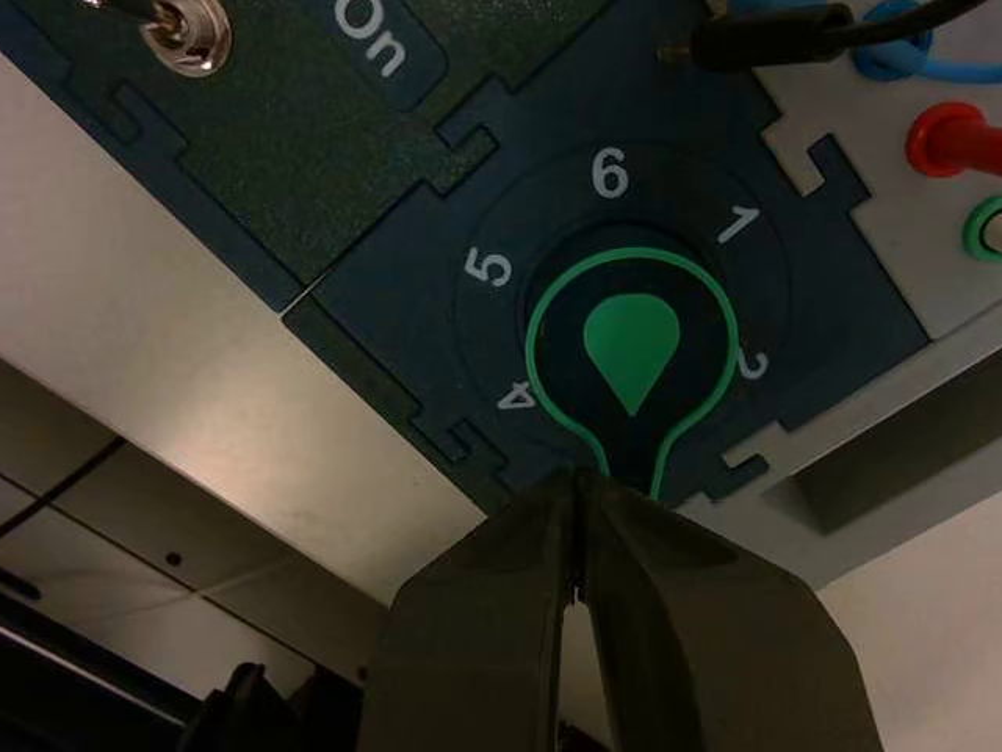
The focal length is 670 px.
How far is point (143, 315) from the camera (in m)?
0.250
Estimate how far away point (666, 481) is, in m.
0.166
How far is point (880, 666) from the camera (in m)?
0.308
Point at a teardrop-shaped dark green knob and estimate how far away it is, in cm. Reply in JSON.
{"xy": [634, 353], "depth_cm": 12.9}
